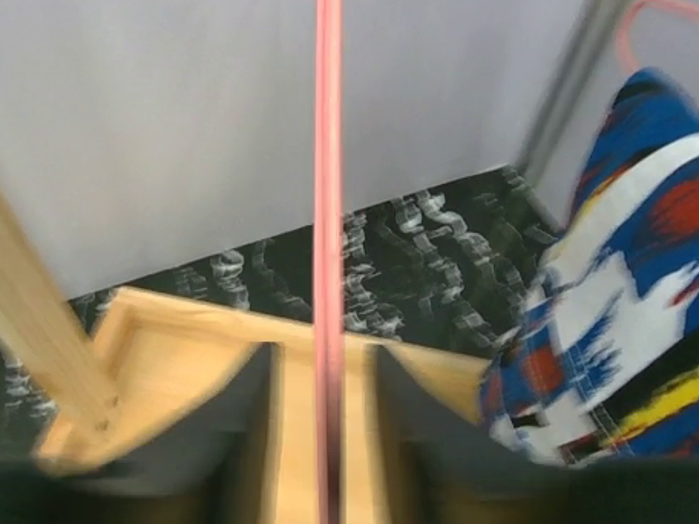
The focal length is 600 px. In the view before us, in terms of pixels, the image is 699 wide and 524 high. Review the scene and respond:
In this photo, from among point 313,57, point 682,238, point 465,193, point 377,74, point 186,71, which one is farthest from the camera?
point 465,193

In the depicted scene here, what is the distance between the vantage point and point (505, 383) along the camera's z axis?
389mm

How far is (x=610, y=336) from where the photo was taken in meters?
0.295

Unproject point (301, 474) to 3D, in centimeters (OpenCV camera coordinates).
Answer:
(-4.3, 18.7, 52.1)

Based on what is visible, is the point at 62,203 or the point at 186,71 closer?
the point at 186,71

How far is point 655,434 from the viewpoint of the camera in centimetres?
27.0

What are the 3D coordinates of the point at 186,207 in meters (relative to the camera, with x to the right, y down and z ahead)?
(-0.160, -0.053, 0.585)

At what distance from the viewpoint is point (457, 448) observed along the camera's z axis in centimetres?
8.2

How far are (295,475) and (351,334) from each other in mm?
137

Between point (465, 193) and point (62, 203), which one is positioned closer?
point (62, 203)

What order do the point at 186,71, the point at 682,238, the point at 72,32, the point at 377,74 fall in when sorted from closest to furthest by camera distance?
the point at 682,238 → the point at 72,32 → the point at 186,71 → the point at 377,74

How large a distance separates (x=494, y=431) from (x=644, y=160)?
0.199 metres

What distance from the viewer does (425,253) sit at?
0.684 m

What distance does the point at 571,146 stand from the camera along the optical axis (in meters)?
0.710

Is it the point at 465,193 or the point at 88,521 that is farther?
the point at 465,193

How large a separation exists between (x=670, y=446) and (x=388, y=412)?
0.717ft

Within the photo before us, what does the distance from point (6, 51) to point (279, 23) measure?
7.64 inches

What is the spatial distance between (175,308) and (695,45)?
20.76 inches

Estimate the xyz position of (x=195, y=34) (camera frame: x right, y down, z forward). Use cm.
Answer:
(-11.4, -16.7, 44.2)

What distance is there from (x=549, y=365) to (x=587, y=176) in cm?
10.6

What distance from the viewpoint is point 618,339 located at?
290 millimetres

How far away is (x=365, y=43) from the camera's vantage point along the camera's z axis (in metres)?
0.522

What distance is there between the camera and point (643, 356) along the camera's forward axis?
0.276 metres
